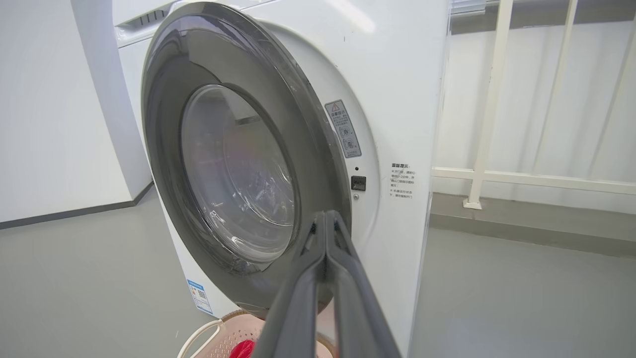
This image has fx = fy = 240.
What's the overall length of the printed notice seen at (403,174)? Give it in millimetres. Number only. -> 46
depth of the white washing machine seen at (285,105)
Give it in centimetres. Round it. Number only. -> 25
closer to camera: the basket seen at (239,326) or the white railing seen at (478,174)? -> basket
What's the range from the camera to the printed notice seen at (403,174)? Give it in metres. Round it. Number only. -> 0.31
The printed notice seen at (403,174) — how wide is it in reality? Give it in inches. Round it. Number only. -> 1
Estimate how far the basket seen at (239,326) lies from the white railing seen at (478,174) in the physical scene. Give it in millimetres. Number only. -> 998
